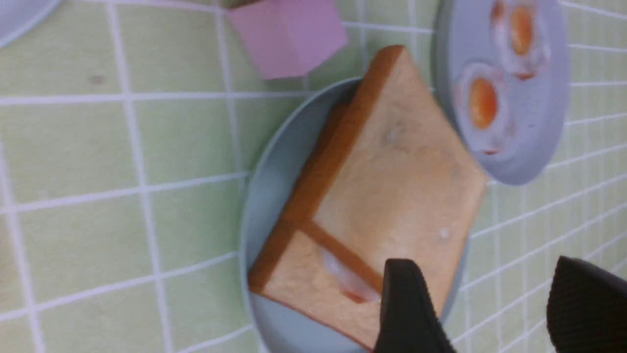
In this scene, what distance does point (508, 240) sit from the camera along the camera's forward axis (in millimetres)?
387

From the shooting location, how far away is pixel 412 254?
23.5 centimetres

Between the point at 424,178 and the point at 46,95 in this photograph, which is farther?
the point at 424,178

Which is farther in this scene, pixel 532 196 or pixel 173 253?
pixel 532 196

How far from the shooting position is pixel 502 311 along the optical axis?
1.276 ft

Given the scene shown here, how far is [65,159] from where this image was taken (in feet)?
0.555

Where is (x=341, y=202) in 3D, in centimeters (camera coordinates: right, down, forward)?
(1.1, 0.9, 20.1)

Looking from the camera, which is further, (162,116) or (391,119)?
(391,119)

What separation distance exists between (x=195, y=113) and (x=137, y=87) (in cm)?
2.7

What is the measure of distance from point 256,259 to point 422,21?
0.631ft

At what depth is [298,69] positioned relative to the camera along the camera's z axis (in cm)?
20.5

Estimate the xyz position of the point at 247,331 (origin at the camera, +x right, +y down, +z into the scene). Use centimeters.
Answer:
(-3.5, 7.6, 22.5)

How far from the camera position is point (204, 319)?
21.0cm

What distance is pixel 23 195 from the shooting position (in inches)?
6.36

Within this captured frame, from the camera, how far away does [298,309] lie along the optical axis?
0.716 ft

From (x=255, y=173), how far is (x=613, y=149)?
1.636 feet

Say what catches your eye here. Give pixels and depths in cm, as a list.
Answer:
- top toast [401,167]: 22.5 cm

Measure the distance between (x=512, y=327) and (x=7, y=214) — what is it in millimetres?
396
